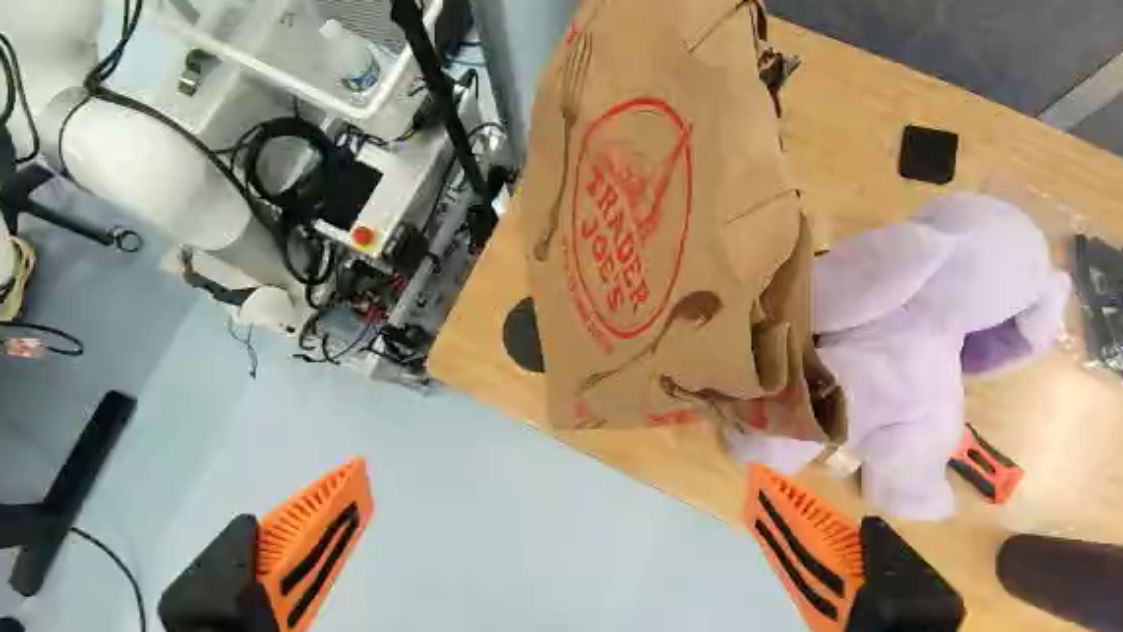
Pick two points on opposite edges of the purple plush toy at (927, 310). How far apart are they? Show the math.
Actual size ≈ 22.8 cm
Edge pixels: (848, 446), (992, 200)
Apparent size = sqrt((992 - 848)^2 + (446 - 200)^2) = 285 px
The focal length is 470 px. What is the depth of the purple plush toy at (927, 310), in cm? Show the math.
Depth = focal length * actual size / apparent size = 470 * 22.8 / 285 = 37.6 cm
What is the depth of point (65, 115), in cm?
48.6
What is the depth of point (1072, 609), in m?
0.396
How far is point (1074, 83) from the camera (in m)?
0.529
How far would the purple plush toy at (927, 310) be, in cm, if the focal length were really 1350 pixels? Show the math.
Depth = focal length * actual size / apparent size = 1350 * 22.8 / 285 = 108.0 cm
